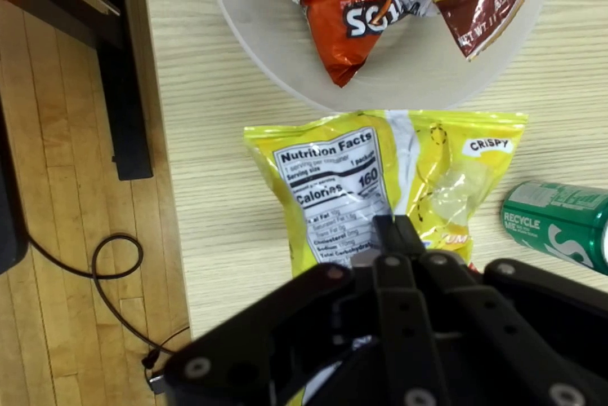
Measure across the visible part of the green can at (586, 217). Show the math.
Actual size ~ 5.4 cm
Endpoints: (580, 265), (591, 188)
Size in pixels = sqrt((591 - 580)**2 + (265 - 188)**2) = 78 px
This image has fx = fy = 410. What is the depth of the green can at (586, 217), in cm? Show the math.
Depth = focal length * actual size / size in pixels = 410 * 5.4 / 78 = 28.4 cm
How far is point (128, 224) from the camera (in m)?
1.01
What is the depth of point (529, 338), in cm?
8.6
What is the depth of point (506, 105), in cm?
33.9
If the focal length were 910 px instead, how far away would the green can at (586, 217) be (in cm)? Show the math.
Depth = focal length * actual size / size in pixels = 910 * 5.4 / 78 = 63.0 cm
